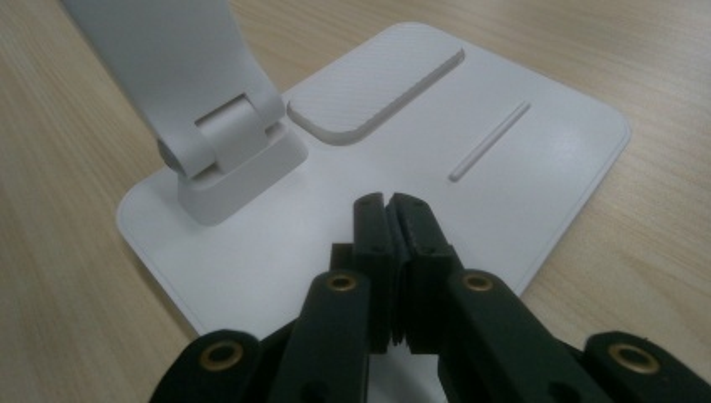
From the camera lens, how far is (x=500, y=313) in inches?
2.36

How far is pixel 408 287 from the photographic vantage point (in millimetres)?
76

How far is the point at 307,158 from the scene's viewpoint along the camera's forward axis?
137 millimetres

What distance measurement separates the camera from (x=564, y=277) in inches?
4.75

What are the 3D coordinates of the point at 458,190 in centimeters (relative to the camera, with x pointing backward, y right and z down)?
(-12.7, 3.6, -0.4)

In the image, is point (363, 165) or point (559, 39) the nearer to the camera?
point (363, 165)

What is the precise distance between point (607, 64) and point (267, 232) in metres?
0.196

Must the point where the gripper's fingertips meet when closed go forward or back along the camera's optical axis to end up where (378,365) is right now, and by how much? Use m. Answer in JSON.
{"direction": "back", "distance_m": 0.031}

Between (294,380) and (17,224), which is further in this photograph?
(17,224)

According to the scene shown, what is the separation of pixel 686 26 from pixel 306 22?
0.224 meters

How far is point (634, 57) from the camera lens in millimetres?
194

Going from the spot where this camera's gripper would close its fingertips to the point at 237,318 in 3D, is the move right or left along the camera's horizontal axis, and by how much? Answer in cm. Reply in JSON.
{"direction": "left", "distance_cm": 4.2}

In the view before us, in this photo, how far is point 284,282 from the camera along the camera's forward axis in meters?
0.109

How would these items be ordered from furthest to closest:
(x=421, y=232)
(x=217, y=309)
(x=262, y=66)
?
(x=262, y=66) > (x=217, y=309) > (x=421, y=232)

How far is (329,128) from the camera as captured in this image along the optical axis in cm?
14.1

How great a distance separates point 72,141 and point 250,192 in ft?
0.377

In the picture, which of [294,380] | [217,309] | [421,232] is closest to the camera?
[294,380]

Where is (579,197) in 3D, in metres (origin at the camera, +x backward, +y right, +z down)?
(-0.125, 0.077, -0.001)

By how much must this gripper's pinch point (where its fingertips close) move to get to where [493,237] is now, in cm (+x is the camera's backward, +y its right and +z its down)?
(-0.3, 3.5, 0.5)

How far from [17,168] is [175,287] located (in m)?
0.121

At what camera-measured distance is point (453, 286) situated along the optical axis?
67 millimetres

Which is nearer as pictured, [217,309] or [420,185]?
[217,309]

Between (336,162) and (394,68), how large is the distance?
0.192 ft

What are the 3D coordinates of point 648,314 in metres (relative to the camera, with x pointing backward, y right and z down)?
(-0.112, 0.091, 0.035)

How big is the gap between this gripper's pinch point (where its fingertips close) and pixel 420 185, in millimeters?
25

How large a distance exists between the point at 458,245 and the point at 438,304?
4.4cm

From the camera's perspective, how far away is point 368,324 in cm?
6.0
